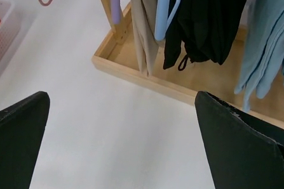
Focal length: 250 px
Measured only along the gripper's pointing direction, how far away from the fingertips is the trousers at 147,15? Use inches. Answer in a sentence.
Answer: The approach-axis offset between the TCP and the trousers at 147,15 is 8.2 inches.
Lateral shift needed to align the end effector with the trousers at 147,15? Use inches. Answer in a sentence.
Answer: Compared with the fingertips, the trousers at 147,15 sit off to the side by 1.3 inches right.
